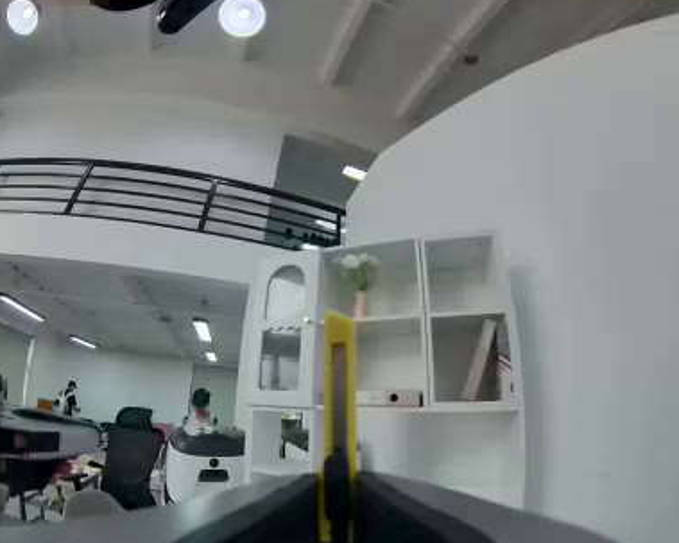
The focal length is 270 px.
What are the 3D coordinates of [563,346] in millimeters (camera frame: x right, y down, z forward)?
(772, 218, 748)

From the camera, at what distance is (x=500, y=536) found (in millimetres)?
39

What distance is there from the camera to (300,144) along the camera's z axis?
408.7 cm

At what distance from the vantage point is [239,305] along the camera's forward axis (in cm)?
340.4

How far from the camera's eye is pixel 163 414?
5.115 metres

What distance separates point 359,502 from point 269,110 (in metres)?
4.426

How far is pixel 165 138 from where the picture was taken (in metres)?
3.184

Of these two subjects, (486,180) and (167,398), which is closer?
(486,180)

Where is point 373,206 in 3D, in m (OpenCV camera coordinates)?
(0.330, -0.639, 2.700)

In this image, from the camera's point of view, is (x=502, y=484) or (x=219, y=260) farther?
(x=219, y=260)

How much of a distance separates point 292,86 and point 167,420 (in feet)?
23.712

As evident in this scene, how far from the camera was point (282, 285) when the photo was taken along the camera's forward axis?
1139 mm

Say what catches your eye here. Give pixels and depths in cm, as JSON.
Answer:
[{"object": "seated person", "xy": [199, 407], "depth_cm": 228.9}, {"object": "railed mezzanine", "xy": [122, 198], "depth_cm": 259.8}]

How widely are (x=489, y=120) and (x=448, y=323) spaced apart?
1283mm

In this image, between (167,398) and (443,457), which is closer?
(443,457)

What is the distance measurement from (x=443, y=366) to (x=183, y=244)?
246.3cm

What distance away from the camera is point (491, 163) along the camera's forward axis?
4.393 feet

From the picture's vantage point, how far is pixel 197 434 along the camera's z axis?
1.250 metres
